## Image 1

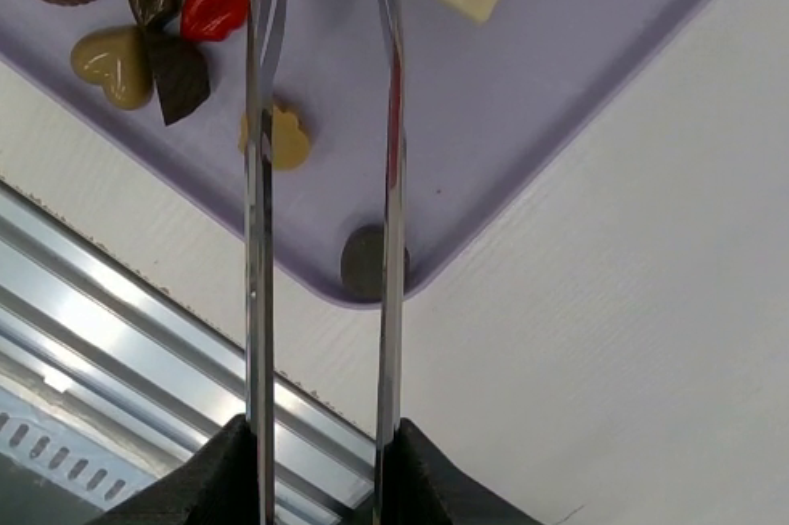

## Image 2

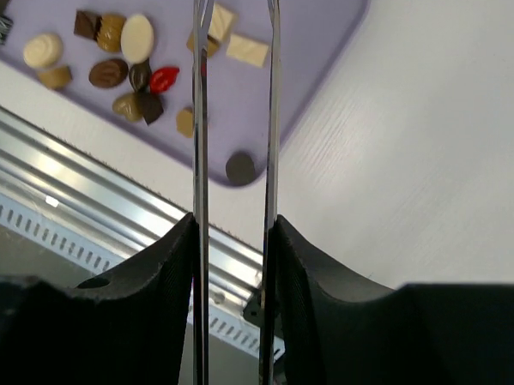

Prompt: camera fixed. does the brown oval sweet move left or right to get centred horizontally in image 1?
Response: right

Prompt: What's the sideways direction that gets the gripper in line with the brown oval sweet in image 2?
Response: left

